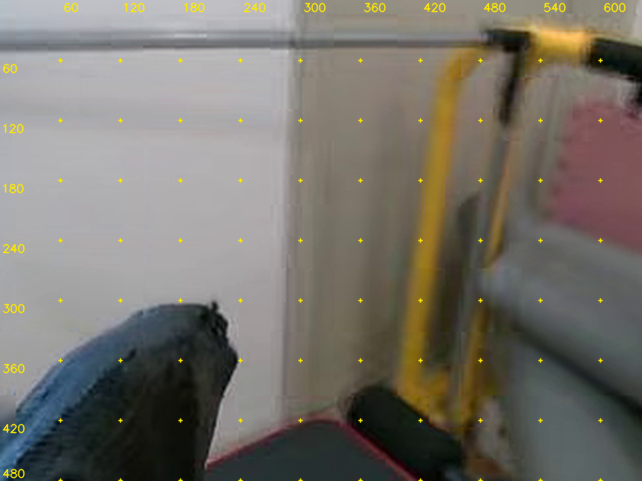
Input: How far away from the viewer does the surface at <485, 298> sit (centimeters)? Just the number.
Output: 120.0
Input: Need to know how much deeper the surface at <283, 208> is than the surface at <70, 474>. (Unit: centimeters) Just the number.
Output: 103.0
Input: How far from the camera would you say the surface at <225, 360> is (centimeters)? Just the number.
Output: 10.5
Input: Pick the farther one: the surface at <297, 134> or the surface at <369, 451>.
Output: surface at <297, 134>
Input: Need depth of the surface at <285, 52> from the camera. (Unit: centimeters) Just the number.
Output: 101.6
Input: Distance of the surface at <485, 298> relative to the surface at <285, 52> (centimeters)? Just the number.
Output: 47.2
